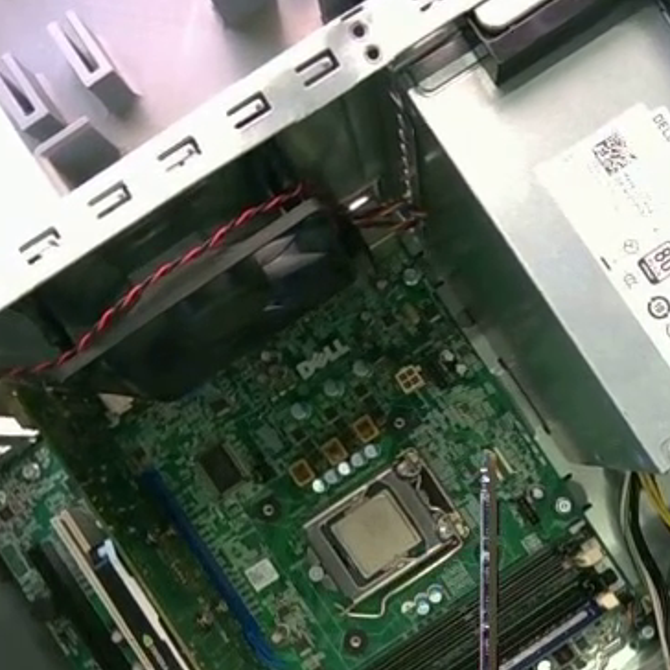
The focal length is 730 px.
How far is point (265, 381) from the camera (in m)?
0.350
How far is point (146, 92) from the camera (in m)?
0.360
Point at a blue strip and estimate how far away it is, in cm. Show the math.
Location: (155, 483)
Opposite edges: (145, 470), (277, 667)
Apparent span = sqrt((277 - 145)^2 + (667 - 470)^2) = 237 px
True span ≈ 11.2 cm
Distance from the camera = focal length * true span / apparent span = 730 * 11.2 / 237 = 34.5 cm
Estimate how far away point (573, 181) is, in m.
0.211
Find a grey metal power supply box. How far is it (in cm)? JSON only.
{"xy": [634, 238], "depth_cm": 21.1}
